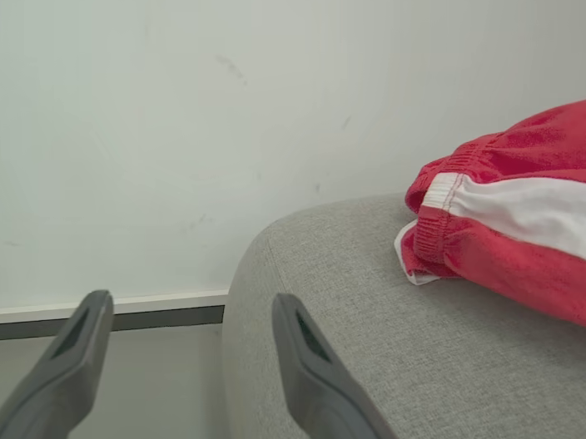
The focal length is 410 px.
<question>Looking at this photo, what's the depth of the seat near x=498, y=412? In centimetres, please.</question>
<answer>19.3</answer>
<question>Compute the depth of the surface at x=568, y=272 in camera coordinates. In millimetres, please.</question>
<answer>202</answer>
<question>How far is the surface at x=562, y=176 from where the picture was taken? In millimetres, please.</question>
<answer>217</answer>
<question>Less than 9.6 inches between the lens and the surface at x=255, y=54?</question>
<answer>No</answer>
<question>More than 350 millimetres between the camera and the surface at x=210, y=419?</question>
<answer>Yes</answer>
